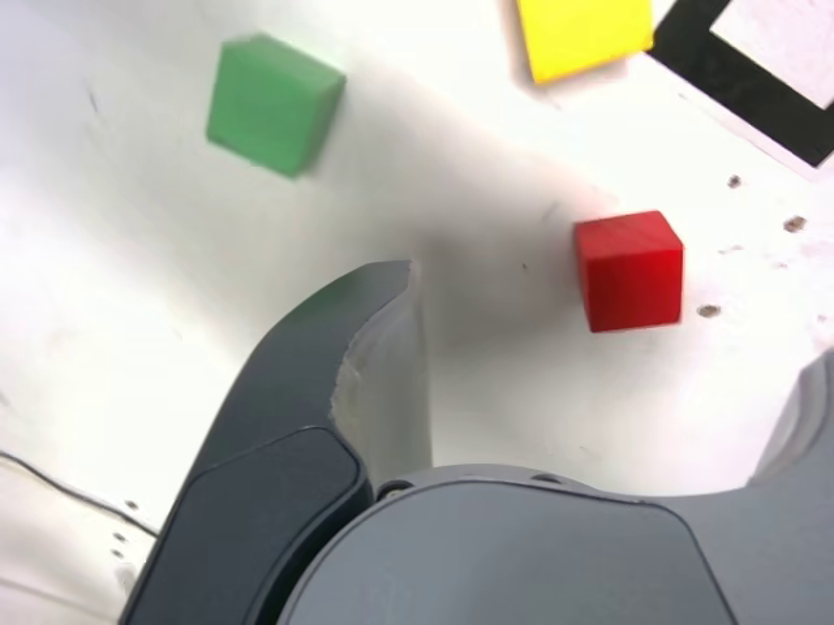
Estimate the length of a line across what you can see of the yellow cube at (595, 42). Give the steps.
Real size ≈ 4.3 cm
Edges: (524, 42), (652, 42)
Size in pixels = 652 - 524 = 128 px
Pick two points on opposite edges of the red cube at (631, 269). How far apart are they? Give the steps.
Real size ≈ 5.4 cm
Edges: (624, 215), (640, 327)
Size in pixels = √((640 - 624)² + (327 - 215)²) = 113 px
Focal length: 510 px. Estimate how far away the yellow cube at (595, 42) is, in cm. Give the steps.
Depth = focal length × real size / size in pixels = 510 × 4.3 / 128 = 17.1 cm
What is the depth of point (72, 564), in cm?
50.9
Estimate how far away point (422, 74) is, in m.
0.22
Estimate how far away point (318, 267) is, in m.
0.28
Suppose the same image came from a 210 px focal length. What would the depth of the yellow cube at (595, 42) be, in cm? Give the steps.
Depth = focal length × real size / size in pixels = 210 × 4.3 / 128 = 7.1 cm
